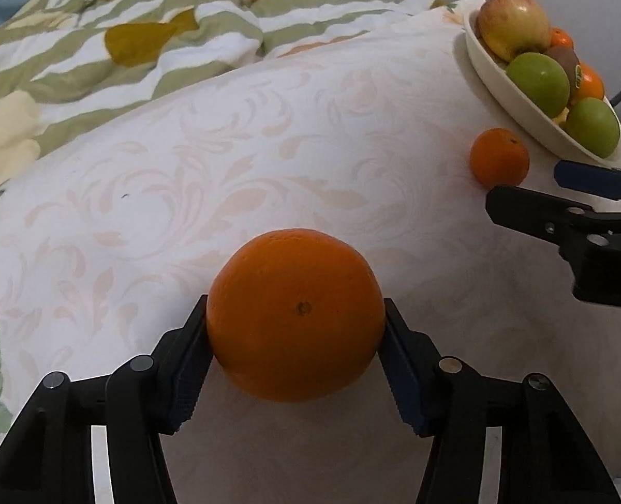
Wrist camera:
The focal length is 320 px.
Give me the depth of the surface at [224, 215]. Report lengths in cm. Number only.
14.2

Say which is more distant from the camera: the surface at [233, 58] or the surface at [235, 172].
surface at [233, 58]

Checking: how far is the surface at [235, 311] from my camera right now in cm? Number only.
8.4

